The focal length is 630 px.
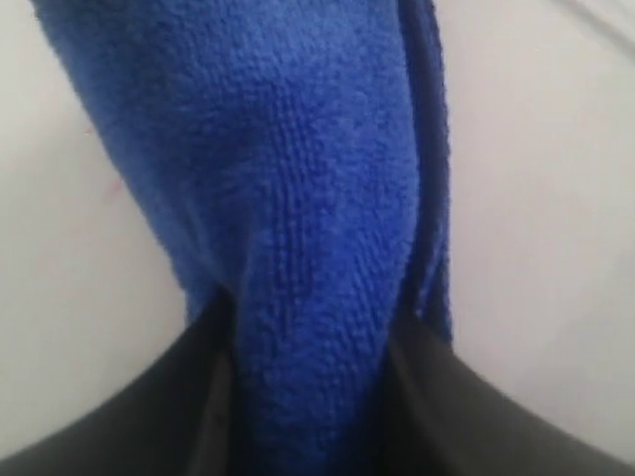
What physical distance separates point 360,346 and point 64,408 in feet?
0.303

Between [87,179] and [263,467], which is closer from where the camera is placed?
[263,467]

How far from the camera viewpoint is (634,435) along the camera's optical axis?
0.151 metres

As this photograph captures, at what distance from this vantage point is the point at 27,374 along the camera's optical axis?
6.12 inches

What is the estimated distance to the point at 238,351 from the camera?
96 millimetres

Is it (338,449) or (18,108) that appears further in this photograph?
(18,108)

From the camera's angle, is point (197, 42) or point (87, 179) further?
point (87, 179)

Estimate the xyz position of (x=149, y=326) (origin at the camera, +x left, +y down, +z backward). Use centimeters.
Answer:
(4.0, 2.1, -15.4)

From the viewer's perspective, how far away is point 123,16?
3.84 inches

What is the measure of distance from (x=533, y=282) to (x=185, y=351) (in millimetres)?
91

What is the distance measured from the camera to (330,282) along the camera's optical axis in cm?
9.6

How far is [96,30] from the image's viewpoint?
0.100m

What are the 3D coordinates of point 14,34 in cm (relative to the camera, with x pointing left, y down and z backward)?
(7.7, -5.2, -15.8)

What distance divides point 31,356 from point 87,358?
14mm

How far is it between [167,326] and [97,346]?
17mm

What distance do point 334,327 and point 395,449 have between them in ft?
0.060

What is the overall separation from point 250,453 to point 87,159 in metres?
0.092

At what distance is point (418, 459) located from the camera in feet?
0.248

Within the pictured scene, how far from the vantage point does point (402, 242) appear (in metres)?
0.106

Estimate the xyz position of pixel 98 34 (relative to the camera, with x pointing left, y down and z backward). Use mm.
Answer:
(35, -33, -100)

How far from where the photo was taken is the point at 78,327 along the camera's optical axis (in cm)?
15.5
